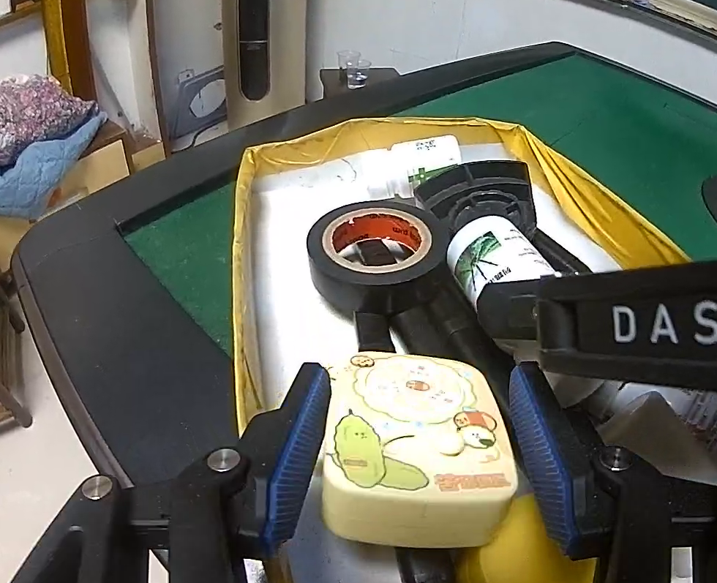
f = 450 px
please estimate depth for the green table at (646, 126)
Its depth is about 39.7 centimeters.

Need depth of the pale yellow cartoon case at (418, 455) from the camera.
Looks like 9.7 centimeters.

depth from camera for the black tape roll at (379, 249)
Its depth is about 18.7 centimeters.

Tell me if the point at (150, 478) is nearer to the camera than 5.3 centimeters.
no

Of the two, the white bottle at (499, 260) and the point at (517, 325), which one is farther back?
The white bottle at (499, 260), I'd say.

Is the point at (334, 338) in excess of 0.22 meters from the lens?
no

